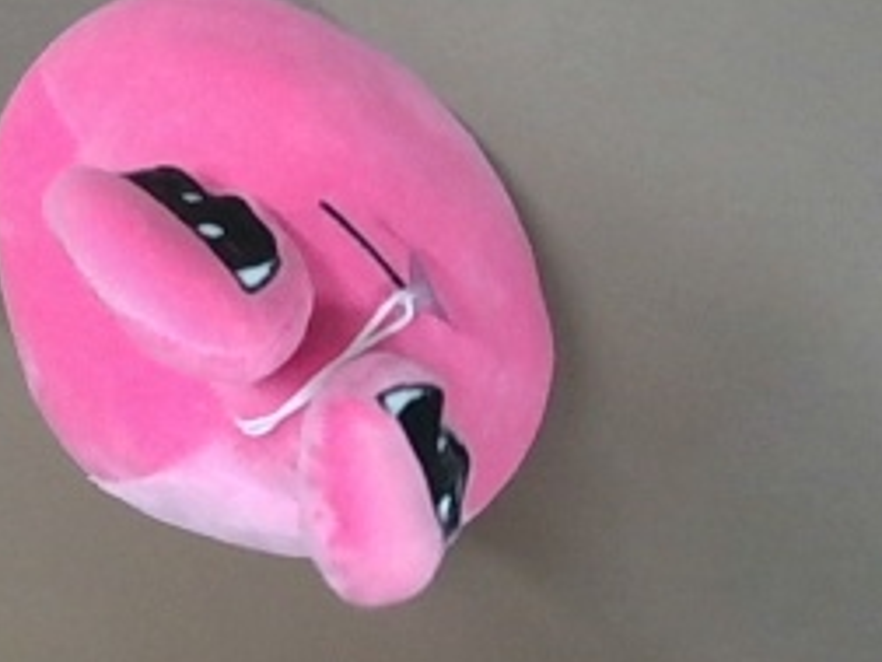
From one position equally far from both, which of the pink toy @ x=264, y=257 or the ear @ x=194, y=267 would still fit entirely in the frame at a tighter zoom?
The ear.
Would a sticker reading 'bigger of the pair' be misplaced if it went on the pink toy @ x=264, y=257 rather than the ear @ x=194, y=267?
No.
